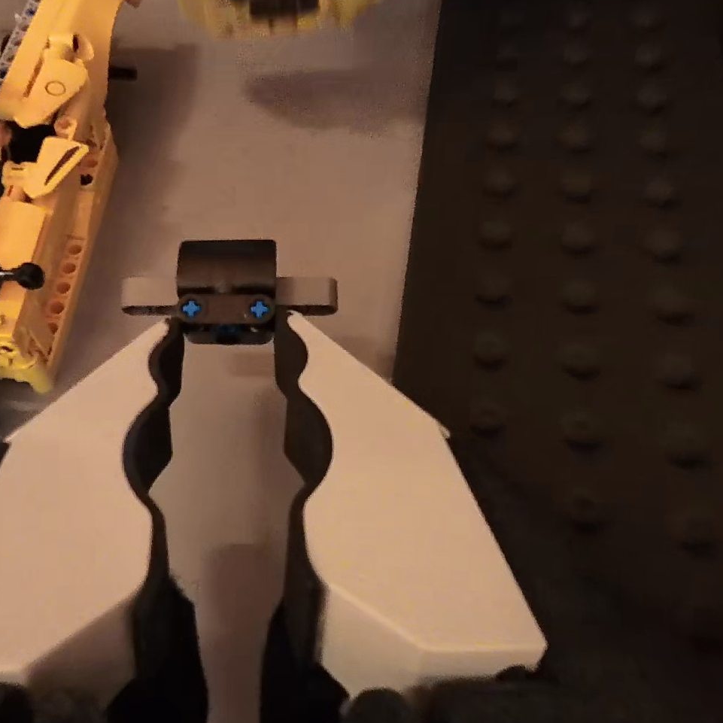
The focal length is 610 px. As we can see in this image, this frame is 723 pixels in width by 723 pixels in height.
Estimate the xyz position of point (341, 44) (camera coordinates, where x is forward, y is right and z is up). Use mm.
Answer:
(273, -13, 138)

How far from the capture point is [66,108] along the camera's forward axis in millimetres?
181

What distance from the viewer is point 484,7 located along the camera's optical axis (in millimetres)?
264

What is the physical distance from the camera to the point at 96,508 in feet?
0.245

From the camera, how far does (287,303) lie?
0.493ft

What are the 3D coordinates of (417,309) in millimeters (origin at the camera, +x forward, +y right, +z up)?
(200, 14, 16)

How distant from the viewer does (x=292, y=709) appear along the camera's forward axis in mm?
149

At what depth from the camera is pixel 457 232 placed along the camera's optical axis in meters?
0.208

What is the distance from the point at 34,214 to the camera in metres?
0.160

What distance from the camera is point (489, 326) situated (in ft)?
0.622

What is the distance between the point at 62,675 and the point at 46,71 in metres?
0.186

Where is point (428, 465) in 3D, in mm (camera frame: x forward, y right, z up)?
(93, 8, -16)

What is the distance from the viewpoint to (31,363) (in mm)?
162
